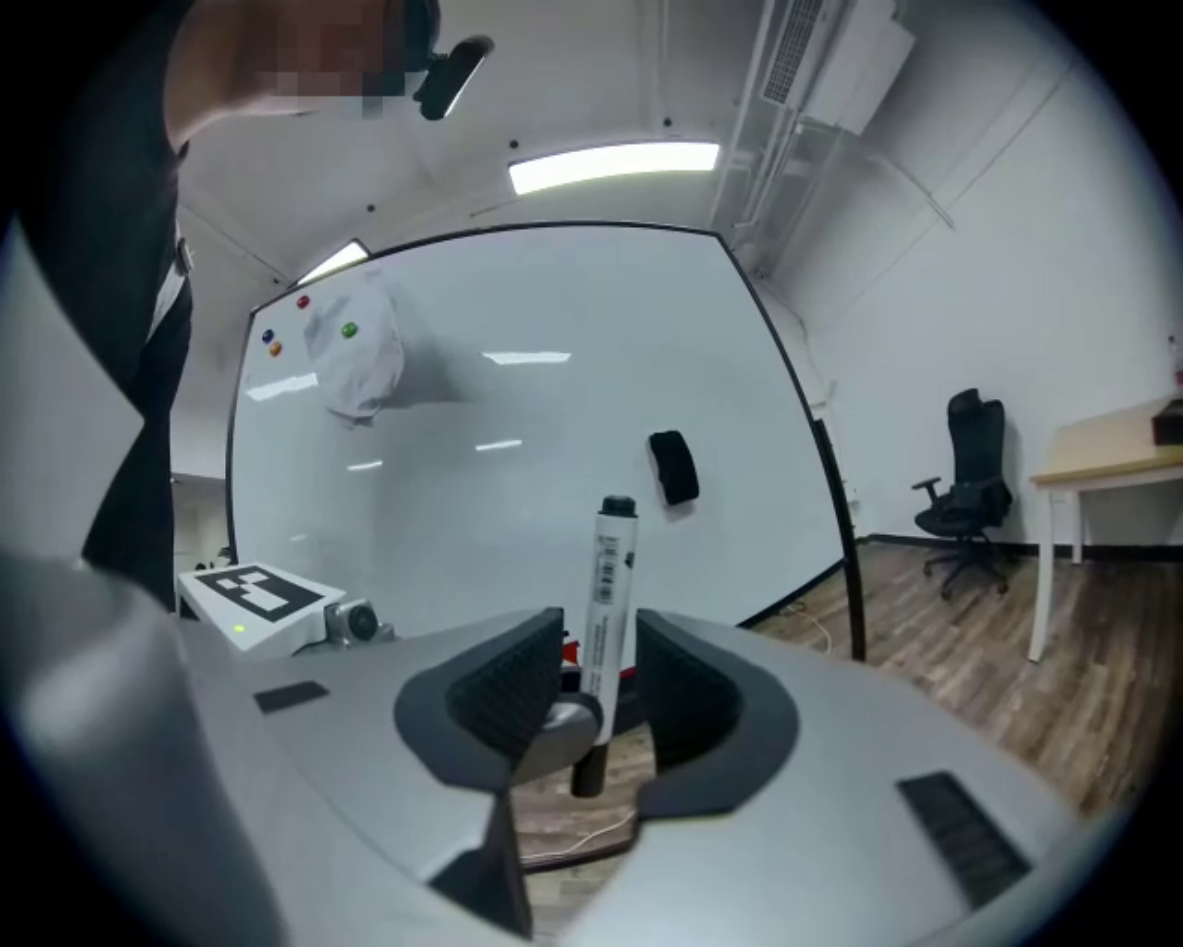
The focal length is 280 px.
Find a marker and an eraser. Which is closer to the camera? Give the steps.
Marker: at (609, 613), depth ≈ 10.2 cm
Eraser: at (675, 465), depth ≈ 40.8 cm
Comparison: 10.2 < 40.8
Answer: marker
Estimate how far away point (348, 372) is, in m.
0.355
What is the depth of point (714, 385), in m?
0.492
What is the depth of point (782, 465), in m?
0.493
